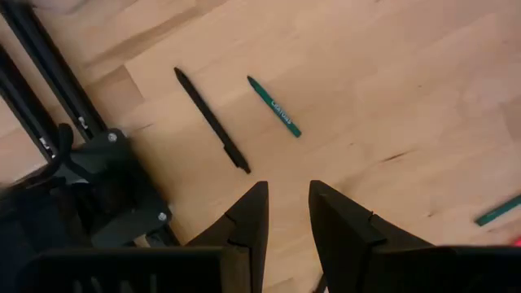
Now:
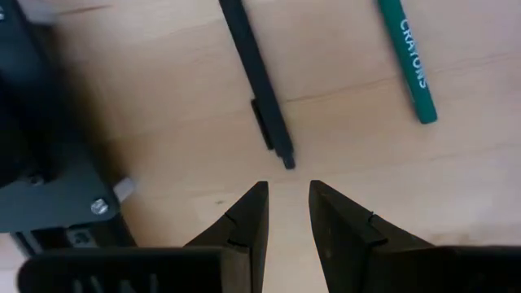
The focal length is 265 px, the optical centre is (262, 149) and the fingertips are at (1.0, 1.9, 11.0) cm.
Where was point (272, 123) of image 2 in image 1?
[235, 154]
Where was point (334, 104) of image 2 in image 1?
[259, 139]
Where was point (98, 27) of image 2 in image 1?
[149, 133]
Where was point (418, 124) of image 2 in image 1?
[295, 139]
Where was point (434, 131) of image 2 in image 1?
[303, 140]
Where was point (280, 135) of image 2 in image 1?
[240, 159]
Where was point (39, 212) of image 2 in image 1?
[132, 228]
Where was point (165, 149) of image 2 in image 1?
[188, 182]
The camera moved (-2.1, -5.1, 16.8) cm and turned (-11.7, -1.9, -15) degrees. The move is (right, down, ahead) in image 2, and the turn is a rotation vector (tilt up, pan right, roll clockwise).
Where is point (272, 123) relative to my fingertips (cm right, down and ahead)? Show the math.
Match in image 1: (235, 154)
Lens distortion: small
With the camera's turn undone = (235, 154) rotated by (11.7, 1.9, 15) degrees = (250, 94)
Shift in y = 94 - 123 = -29 px
Pixels from centre = 94 - 149 = -55 px
Depth = (focal length * move down - pixels from centre * move ahead) / shift = (265 * (-5.1) - (-55) * 16.8) / (-29) = (-1351.5 - (-924)) / (-29) = -427.5 / (-29) = 14.7 cm
Right of the camera = (x - centre x) * depth / focal length = (272 - 262) * 14.7 / 265 = 0.6 cm
Down from the camera = (y - centre y) * depth / focal length = (123 - 149) * 14.7 / 265 = -1.4 cm
Offset = (right, down, depth) - fingertips = (0.6, -1.4, 14.7) - (1.0, 1.9, 11.0) = (-0.4, -3.3, 3.7) cm
If I closed now, would that point be between the fingertips? no
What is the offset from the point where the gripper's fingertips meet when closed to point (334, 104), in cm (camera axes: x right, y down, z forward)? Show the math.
Match in image 1: (259, 139)
Lens distortion: small
With the camera's turn undone = (259, 139) rotated by (11.7, 1.9, 15) degrees = (278, 85)
Shift in x = 278 - 334 = -56 px
Pixels from centre = 278 - 262 = 16 px
Depth = (focal length * move right - pixels from centre * move ahead) / shift = (265 * (-2.1) - 16 * 16.8) / (-56) = (-556.5 - 268.8) / (-56) = -825.3 / (-56) = 14.7 cm
Right of the camera = (x - centre x) * depth / focal length = (334 - 262) * 14.7 / 265 = 4.0 cm
Down from the camera = (y - centre y) * depth / focal length = (104 - 149) * 14.7 / 265 = -2.5 cm
Offset = (right, down, depth) - fingertips = (4.0, -2.5, 14.7) - (1.0, 1.9, 11.0) = (3.0, -4.4, 3.7) cm
If I closed now, would that point be between the fingertips? no
